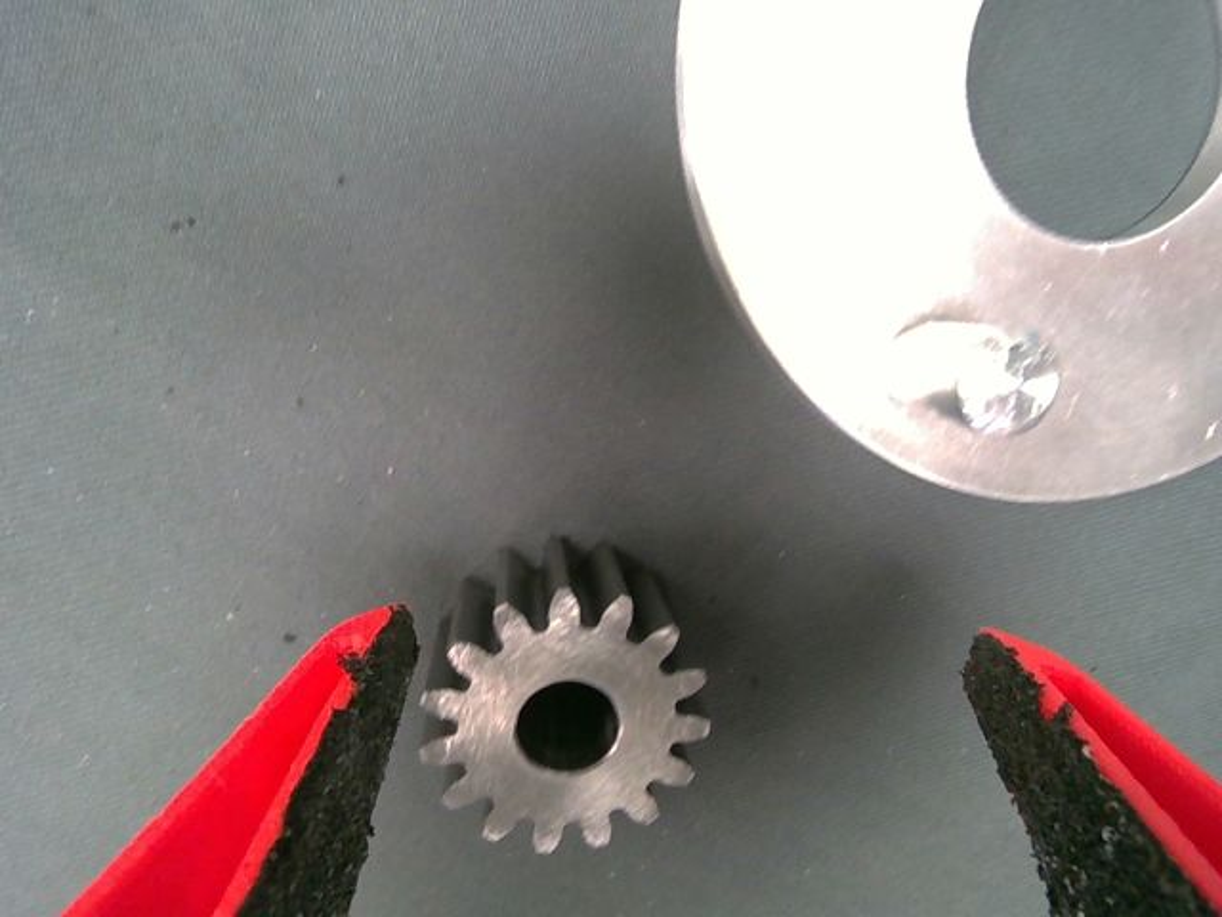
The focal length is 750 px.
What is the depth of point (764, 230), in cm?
11.1
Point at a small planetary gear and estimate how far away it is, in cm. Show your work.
Position in the image: (558, 698)
Opposite edges: (430, 763), (677, 634)
Size in the image = sqrt((677 - 430)^2 + (763 - 634)^2) = 279 px
Actual size: about 3.9 cm
Distance from the camera = focal length * actual size / size in the image = 750 * 3.9 / 279 = 10.5 cm
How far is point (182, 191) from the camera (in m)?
0.10
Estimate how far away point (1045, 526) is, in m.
0.14
